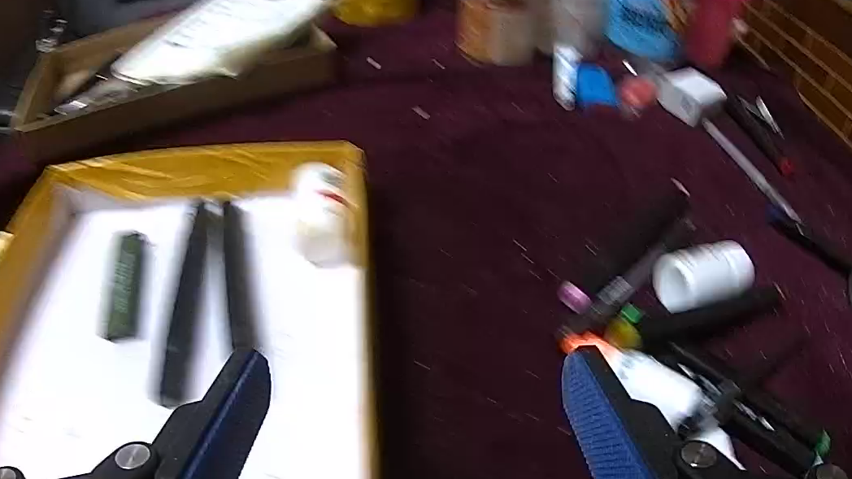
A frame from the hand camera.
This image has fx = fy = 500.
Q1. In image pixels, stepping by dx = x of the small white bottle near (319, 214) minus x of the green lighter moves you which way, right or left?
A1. right

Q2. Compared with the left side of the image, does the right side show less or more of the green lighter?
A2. less

